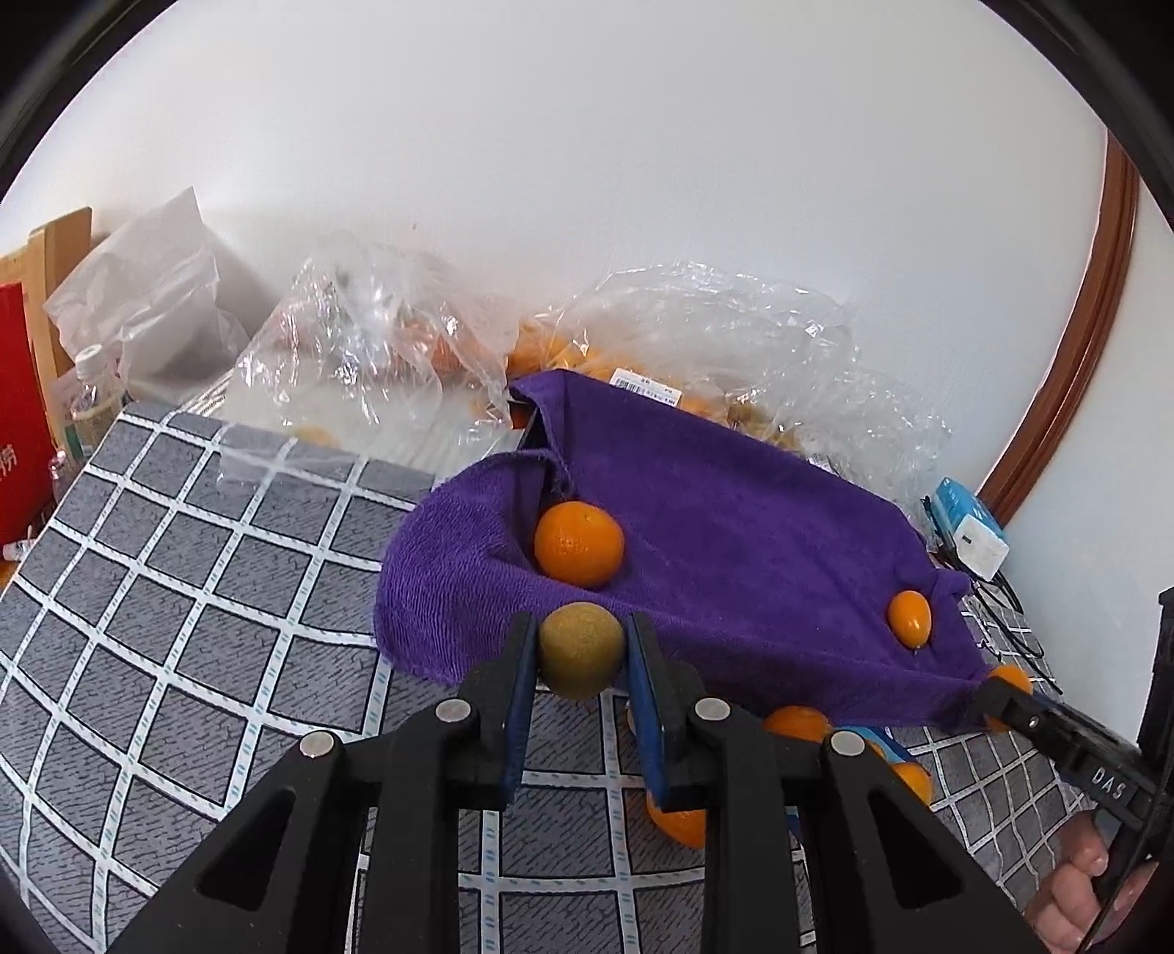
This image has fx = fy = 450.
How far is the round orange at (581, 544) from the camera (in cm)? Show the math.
Physical span ≈ 4.0 cm
Opposite edges: (536, 532), (624, 557)
Apparent span = √((624 - 536)² + (557 - 532)²) = 91 px
Depth = focal length · physical span / apparent span = 450 · 4.0 / 91 = 19.8 cm
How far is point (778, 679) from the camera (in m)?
0.165
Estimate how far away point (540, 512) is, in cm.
21.1
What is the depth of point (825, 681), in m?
0.167
